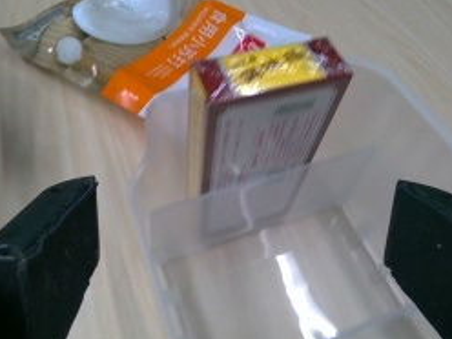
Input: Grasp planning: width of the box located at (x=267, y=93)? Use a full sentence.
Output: The physical width of the box located at (x=267, y=93) comes out to 2.5 inches.
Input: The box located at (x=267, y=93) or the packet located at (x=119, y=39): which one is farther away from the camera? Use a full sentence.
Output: As for the box located at (x=267, y=93) and the packet located at (x=119, y=39), the farther away is the packet.
